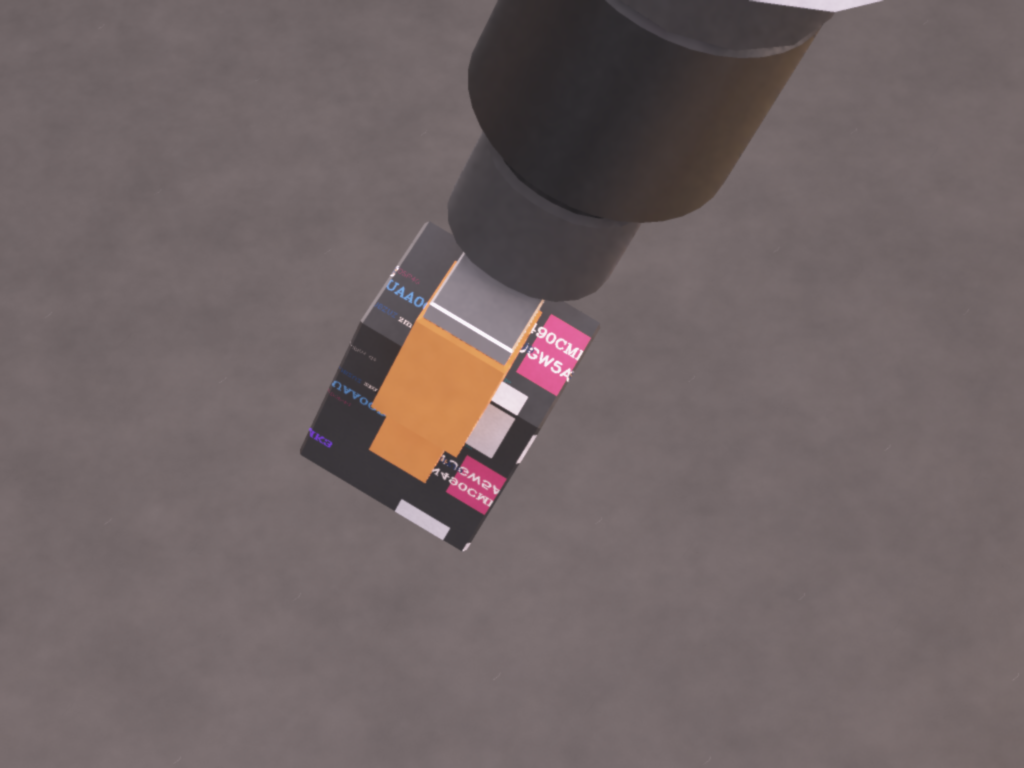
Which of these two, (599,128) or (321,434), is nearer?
(599,128)

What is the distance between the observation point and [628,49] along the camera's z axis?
0.596 m

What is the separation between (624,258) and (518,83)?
5.275 feet

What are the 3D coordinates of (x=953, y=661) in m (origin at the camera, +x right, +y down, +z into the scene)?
(0.304, 0.191, 1.941)

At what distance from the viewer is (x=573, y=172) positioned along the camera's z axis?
2.051ft

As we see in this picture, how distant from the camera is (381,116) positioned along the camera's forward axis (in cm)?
235.2

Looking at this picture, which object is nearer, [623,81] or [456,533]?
[623,81]

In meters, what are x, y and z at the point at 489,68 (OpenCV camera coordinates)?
(-0.005, -0.071, 0.632)

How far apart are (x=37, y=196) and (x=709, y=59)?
1.751 metres

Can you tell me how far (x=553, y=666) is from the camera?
1944 millimetres

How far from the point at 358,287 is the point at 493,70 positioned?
1.584 metres

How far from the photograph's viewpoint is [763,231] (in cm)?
224.5

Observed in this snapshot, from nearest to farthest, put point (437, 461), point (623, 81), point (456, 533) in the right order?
point (623, 81) → point (437, 461) → point (456, 533)

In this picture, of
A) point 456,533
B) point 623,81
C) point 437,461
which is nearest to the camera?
point 623,81

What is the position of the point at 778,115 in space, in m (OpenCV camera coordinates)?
(0.221, -0.223, 2.343)

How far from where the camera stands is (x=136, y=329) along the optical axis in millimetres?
2181

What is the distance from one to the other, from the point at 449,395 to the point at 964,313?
1.556 m

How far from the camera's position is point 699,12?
58.3 cm

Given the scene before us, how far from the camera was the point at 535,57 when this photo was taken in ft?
2.014

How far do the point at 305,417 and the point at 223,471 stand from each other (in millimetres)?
79

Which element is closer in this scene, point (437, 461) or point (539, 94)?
point (539, 94)

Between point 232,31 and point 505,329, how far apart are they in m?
1.822

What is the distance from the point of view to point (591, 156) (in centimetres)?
62.0
